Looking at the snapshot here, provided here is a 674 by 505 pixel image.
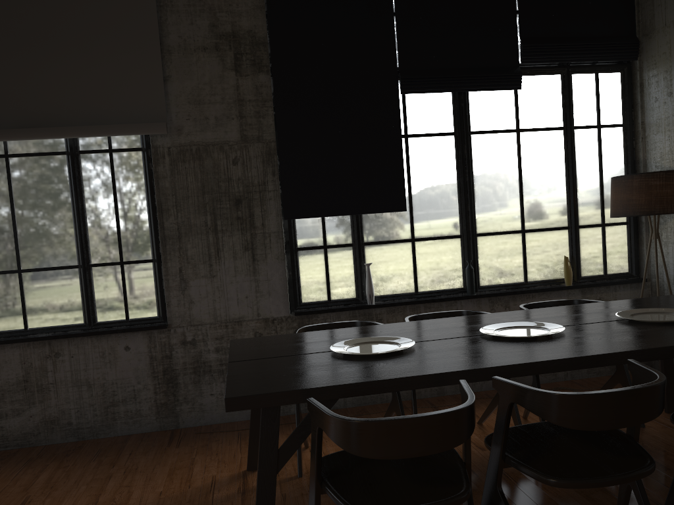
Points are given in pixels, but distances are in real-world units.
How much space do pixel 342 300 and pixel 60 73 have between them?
328 cm

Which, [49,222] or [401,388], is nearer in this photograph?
[401,388]

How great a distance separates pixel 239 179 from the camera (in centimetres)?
546

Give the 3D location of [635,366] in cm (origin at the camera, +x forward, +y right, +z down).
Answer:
(287, 147, 47)

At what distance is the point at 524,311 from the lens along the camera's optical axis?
4.61 meters

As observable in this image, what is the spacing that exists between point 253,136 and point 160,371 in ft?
7.75

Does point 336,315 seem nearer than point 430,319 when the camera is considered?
No

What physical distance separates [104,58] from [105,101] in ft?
1.25

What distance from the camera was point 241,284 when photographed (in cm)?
552

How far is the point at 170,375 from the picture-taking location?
5.46 m

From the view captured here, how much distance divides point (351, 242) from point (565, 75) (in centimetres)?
283

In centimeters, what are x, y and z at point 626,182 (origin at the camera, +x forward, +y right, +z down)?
(531, 264, -81)

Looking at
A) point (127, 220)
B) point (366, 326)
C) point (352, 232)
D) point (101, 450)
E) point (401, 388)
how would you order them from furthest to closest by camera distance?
point (352, 232)
point (127, 220)
point (101, 450)
point (366, 326)
point (401, 388)

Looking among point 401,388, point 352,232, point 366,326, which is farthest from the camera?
point 352,232

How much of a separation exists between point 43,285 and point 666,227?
6.08 meters

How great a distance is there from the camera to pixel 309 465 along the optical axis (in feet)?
14.4

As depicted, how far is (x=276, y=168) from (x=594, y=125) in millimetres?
3377

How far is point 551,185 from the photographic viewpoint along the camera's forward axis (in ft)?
20.0

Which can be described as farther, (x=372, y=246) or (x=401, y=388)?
(x=372, y=246)

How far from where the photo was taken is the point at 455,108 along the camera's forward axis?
19.2 ft

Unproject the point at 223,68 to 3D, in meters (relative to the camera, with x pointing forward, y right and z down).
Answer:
(5.39, -1.05, -1.87)

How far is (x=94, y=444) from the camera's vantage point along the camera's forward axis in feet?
17.1

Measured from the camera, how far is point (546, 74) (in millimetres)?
6009
